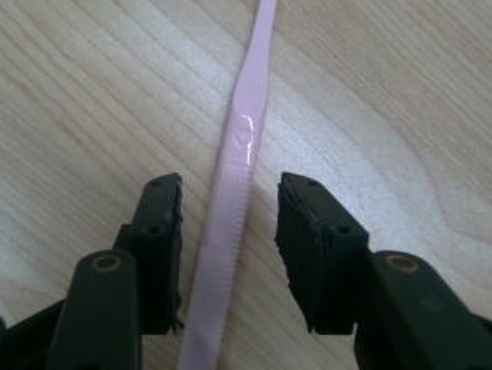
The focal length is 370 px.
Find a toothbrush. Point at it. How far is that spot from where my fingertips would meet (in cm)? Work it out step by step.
Where the fingertips would meet: at (227, 203), depth ≈ 11.2 cm
Toothbrush: at (241, 126), depth ≈ 12.8 cm
Forward = object depth − fingertip depth = 12.8 − 11.2 = 1.6 cm
Right of the fingertips ≈ 0.6 cm
Down from the fingertips ≈ -2.6 cm
Total distance = √(forward² + right² + down²) = √(1.6² + 0.6² + (-2.6)²) = 3.1 cm
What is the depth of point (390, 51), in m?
0.13
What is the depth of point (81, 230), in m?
0.13
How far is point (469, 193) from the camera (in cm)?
12.6
